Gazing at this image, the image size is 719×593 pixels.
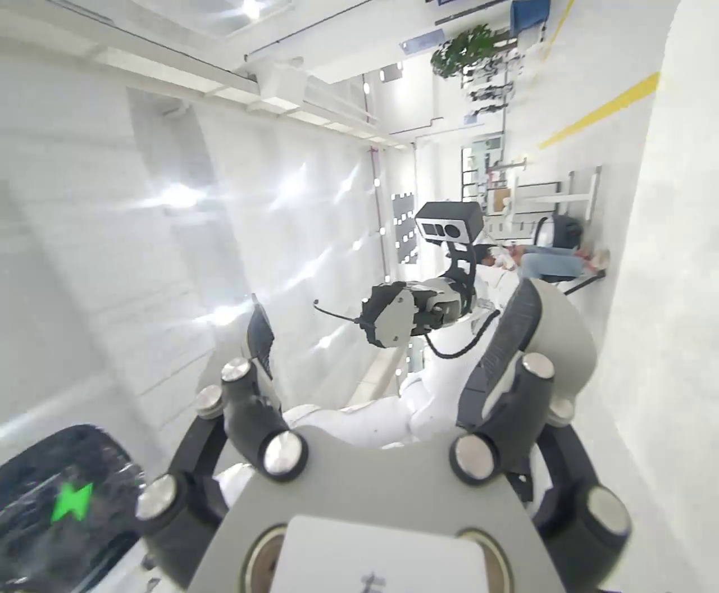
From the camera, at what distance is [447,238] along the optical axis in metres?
0.277

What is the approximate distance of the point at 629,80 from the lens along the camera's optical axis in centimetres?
176.3

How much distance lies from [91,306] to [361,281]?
14.663ft

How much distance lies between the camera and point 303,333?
189.38 inches

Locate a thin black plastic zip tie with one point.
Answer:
(335, 311)

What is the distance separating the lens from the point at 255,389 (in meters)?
0.075

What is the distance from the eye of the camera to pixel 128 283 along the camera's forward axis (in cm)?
301.5

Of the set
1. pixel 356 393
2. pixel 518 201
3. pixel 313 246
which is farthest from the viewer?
pixel 356 393

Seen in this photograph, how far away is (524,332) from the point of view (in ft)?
0.264

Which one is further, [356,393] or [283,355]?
[356,393]

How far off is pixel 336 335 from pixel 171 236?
335.3 cm

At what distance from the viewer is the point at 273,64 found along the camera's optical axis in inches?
157.53

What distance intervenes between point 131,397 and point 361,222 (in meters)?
5.012

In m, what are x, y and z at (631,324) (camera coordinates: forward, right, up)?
(0.367, 0.366, -0.069)

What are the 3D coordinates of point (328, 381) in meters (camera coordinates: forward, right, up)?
(5.259, -1.118, -2.204)

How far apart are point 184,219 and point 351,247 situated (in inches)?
129.00

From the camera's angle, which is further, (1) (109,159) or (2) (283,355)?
(2) (283,355)

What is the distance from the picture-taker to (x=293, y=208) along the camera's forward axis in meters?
4.755
